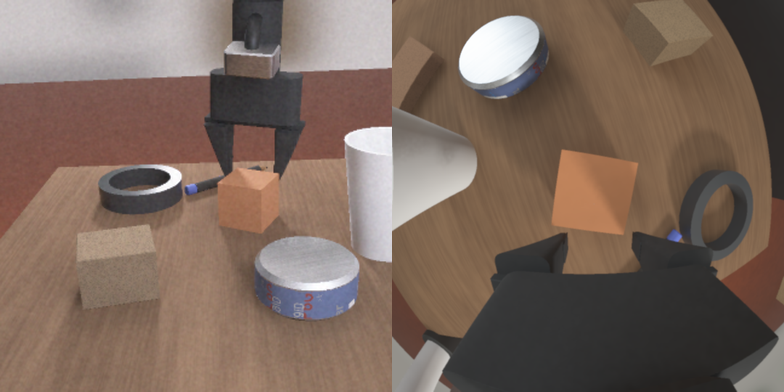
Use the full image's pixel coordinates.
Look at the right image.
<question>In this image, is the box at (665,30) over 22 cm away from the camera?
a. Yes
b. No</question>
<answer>b.</answer>
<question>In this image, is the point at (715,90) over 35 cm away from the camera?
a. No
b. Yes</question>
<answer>a.</answer>
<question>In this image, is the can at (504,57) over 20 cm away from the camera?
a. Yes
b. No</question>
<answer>b.</answer>
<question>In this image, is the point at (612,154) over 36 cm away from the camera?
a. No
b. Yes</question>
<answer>a.</answer>
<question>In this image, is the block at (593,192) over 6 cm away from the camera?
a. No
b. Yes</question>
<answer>b.</answer>
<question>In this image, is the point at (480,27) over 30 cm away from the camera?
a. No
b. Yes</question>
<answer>a.</answer>
